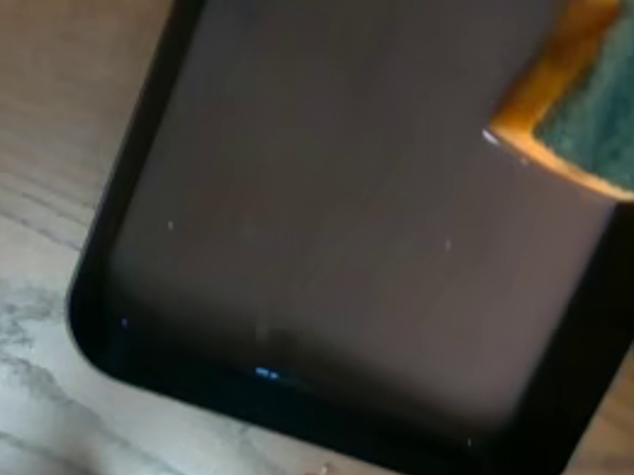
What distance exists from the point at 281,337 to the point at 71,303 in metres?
0.08

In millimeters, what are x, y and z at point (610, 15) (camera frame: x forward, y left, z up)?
(272, -95, 72)

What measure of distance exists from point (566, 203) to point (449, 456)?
0.11m

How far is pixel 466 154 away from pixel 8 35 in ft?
0.55

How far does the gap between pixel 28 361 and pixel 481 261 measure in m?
0.18

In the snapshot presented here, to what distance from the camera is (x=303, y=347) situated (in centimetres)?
30.2

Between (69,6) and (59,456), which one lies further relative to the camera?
(59,456)

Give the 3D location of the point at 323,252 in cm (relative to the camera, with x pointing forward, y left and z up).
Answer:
(29.7, -0.2, -0.6)

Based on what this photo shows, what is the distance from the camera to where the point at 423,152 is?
29.7cm

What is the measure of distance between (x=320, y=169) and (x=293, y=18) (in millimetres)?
53

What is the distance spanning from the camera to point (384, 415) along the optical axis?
12.33 inches

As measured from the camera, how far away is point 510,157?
30.3cm

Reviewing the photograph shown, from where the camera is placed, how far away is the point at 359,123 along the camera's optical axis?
291 millimetres

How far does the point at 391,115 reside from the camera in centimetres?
29.3

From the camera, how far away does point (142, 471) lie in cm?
30.3

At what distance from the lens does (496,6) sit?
29.2 cm

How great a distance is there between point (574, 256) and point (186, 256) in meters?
0.15

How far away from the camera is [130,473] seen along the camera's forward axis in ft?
0.99

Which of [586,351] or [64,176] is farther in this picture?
[586,351]

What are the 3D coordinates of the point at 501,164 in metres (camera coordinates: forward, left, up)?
(0.303, -0.068, 0.027)

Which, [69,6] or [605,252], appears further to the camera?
[605,252]
